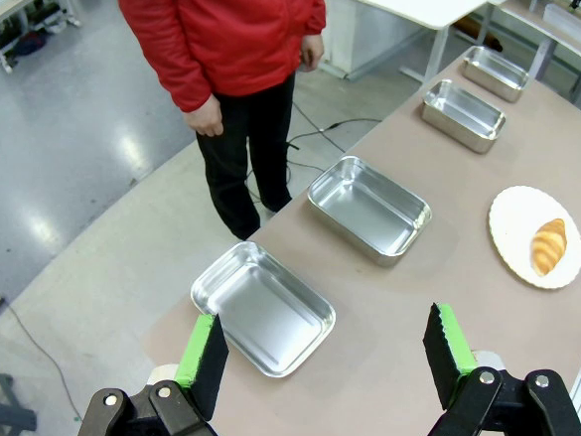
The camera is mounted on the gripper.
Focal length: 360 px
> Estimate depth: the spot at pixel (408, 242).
approximately 53.4cm
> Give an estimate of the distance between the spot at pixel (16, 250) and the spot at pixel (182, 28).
approximately 170.5cm
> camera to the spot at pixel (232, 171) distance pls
approximately 115.1cm
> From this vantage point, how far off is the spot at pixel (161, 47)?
approximately 64.3cm
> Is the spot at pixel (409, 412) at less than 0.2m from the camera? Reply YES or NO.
NO
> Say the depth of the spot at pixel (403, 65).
approximately 236.8cm
